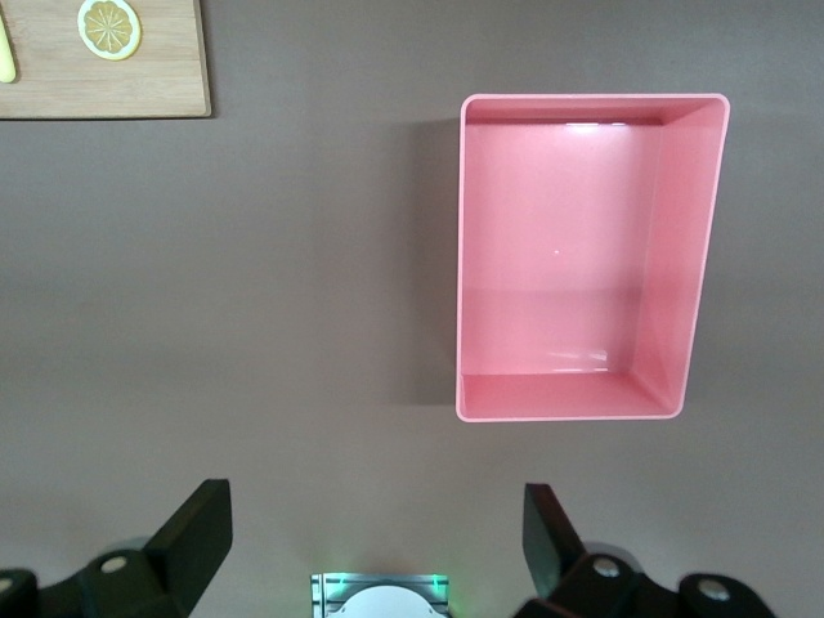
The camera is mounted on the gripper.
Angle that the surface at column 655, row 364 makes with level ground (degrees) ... 87
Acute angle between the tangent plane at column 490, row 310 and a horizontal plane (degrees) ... 0
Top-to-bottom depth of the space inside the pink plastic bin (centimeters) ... 9.5
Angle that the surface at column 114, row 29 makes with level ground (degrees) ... 2
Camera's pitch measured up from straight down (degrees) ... 16
